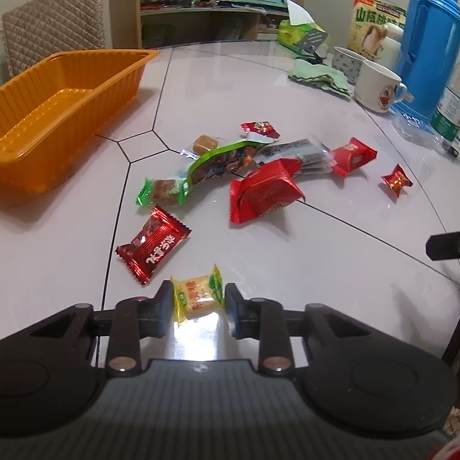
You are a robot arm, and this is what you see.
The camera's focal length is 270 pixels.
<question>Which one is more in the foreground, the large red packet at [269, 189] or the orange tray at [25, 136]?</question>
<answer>The large red packet</answer>
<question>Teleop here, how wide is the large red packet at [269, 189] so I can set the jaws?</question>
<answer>3.6 cm</answer>
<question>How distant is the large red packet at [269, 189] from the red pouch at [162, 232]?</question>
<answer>8.7 cm</answer>
